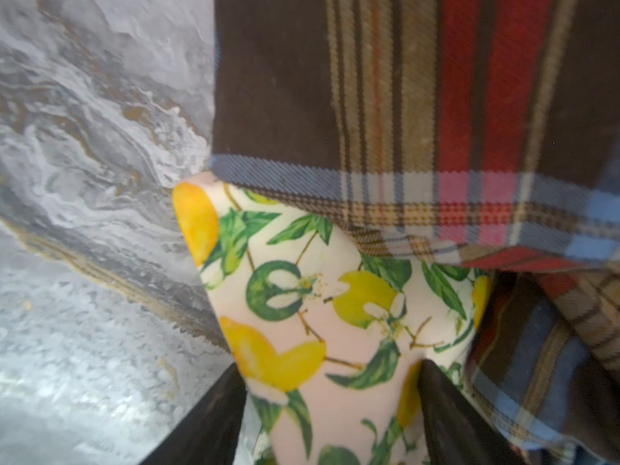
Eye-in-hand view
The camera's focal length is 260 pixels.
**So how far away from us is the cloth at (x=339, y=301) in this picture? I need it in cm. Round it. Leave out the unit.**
9

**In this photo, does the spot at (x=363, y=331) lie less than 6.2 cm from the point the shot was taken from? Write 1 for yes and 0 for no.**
0

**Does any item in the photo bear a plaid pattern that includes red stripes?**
Yes, one item has a plaid pattern with red stripes.

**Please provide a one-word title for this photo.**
Textiles

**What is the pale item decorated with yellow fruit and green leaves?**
A piece of printed cloth

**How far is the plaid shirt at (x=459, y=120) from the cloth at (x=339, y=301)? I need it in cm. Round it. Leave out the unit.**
6

